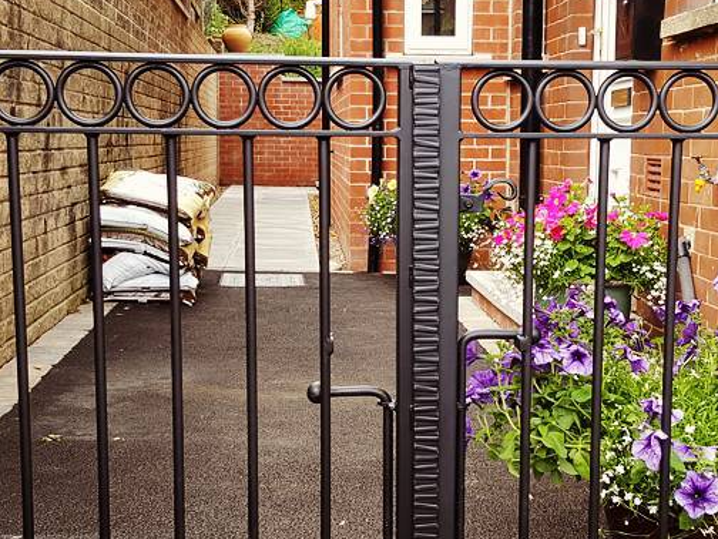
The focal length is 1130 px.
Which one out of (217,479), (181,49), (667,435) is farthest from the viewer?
(181,49)

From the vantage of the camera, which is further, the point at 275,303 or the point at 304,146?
the point at 304,146

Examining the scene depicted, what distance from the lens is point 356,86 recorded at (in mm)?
11147

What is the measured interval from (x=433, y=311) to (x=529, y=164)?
1.34ft

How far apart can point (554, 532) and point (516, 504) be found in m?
0.32

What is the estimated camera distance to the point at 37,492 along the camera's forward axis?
151 inches

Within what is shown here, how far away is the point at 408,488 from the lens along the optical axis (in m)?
2.63

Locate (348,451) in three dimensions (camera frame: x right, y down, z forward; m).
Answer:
(-0.04, 0.72, 4.45)

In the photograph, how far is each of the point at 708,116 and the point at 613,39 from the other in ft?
17.3

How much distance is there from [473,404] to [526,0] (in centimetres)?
576

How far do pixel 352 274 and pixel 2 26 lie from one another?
4966 mm

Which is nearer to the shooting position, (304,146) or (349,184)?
(349,184)

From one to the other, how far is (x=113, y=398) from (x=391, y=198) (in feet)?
15.8

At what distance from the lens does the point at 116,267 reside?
841 cm

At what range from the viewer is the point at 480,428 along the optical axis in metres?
3.26

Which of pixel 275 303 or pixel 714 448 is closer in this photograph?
pixel 714 448

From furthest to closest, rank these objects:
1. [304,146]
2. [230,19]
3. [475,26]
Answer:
[230,19] → [304,146] → [475,26]

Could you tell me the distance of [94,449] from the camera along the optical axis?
4.44 m

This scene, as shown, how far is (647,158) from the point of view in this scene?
632 centimetres

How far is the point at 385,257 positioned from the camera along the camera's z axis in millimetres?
10492

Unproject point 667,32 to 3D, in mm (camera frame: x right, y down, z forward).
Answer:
(1462, -1124, 5451)

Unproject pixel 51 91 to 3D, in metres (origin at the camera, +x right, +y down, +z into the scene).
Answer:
(-0.66, -0.38, 2.43)

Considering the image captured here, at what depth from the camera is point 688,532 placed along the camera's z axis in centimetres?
296
